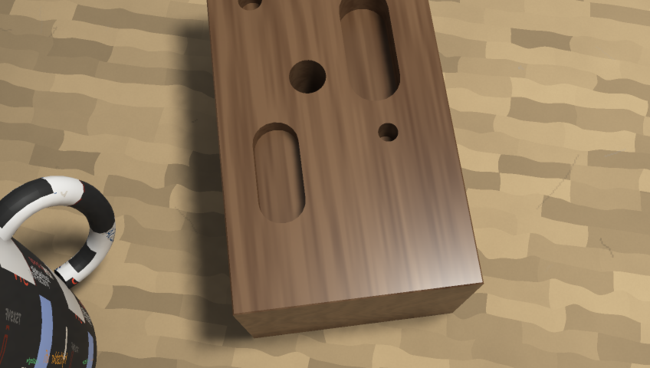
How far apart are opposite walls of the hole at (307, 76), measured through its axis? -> 14 millimetres
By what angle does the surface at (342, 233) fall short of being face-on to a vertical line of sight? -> 0°
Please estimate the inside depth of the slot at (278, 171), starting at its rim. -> 7 millimetres
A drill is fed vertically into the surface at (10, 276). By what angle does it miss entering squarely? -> 89°
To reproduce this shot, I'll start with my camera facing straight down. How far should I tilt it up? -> 18°
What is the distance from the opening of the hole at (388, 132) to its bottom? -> 13 millimetres
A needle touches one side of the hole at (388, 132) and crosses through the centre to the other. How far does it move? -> 7 millimetres
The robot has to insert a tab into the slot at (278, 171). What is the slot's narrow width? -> 17 millimetres
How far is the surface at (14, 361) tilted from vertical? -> 2°
